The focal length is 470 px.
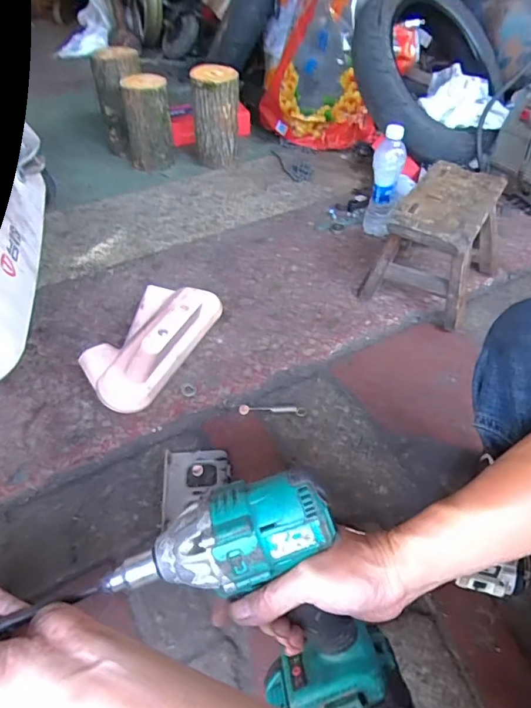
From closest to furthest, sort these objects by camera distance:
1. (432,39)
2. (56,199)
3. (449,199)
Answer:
(449,199) → (56,199) → (432,39)

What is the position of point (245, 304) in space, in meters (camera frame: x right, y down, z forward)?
(-0.038, -0.094, 0.895)

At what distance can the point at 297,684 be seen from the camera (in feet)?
1.20

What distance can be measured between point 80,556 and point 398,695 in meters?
0.39

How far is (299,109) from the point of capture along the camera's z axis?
1.32 meters

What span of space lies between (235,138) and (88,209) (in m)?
0.45

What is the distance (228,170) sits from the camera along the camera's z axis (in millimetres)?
1278

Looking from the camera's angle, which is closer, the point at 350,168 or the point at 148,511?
the point at 148,511

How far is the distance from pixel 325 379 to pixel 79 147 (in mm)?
1108

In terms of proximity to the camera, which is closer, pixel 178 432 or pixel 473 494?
pixel 473 494

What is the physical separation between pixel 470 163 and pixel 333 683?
1.20 metres

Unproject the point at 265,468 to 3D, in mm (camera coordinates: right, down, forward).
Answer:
(0, 161, 659)

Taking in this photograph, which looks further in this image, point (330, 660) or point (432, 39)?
point (432, 39)

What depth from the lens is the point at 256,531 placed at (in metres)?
0.31

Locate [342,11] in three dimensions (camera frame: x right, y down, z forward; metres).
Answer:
(0.185, -0.826, 1.137)

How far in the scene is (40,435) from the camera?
0.69 meters

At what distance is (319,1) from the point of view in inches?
48.44

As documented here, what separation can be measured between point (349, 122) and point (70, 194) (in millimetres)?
783

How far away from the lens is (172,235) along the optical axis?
1076 mm

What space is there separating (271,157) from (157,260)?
1.885 ft

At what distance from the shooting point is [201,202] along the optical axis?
1.17m

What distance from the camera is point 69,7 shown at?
214.8 centimetres

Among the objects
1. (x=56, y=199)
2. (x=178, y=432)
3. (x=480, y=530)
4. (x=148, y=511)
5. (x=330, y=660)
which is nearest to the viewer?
(x=480, y=530)
